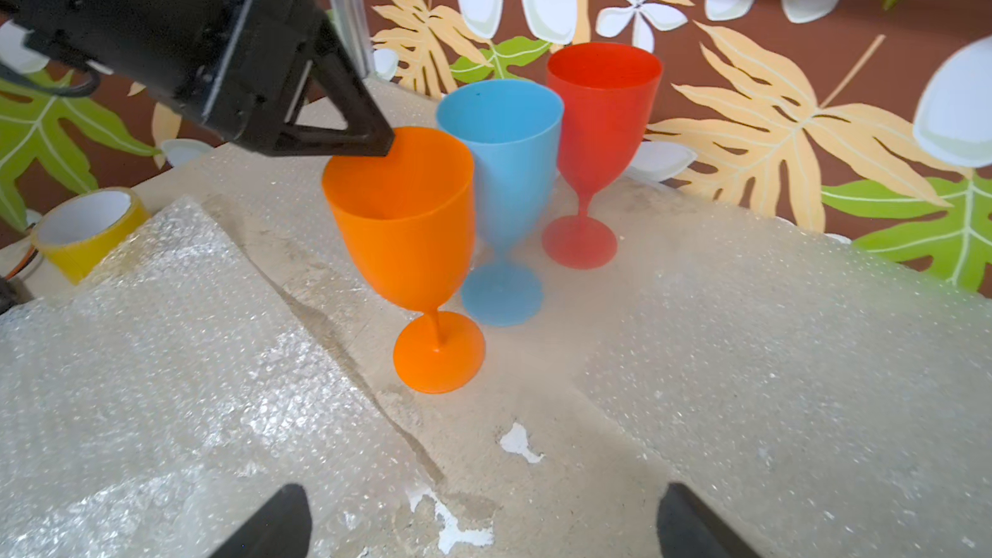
Image-frame direction for moving the bubble wrap seen at (90, 442) into line with the gripper: left or right?
Right.
Is the orange plastic goblet placed to the left of the hand? (Y/N)
Y.
Taking the orange plastic goblet as the starting point, is the bubble wrap seen at (90, 442) up or down in the frame?
Down.
